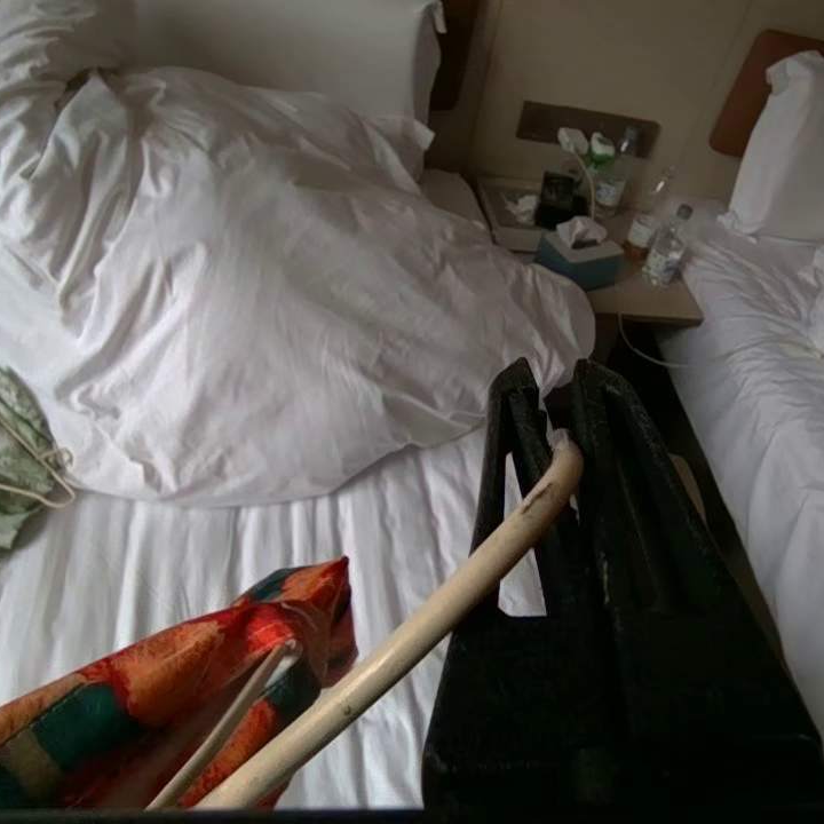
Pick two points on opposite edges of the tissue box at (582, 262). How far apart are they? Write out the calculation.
Real span ≈ 18.7 cm
Opposite edges: (536, 255), (620, 268)
Span in pixels = √((620 − 536)² + (268 − 255)²) = 85 px
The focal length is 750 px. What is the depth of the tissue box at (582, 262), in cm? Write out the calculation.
Depth = focal length × real span ÷ span in pixels = 750 × 18.7 ÷ 85 = 165.0 cm
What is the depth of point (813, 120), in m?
1.66
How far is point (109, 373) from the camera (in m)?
0.85
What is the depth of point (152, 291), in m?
0.84
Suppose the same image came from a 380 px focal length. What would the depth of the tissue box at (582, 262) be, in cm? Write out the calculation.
Depth = focal length × real span ÷ span in pixels = 380 × 18.7 ÷ 85 = 83.6 cm
